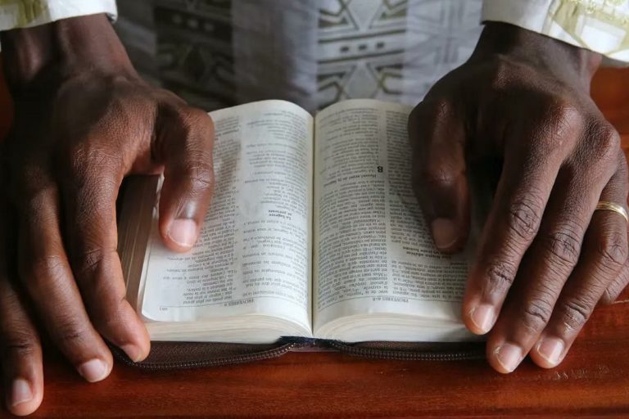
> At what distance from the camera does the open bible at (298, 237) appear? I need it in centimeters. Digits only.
47.0
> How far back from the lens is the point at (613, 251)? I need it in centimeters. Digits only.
45.0
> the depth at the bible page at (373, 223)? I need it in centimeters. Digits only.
47.1
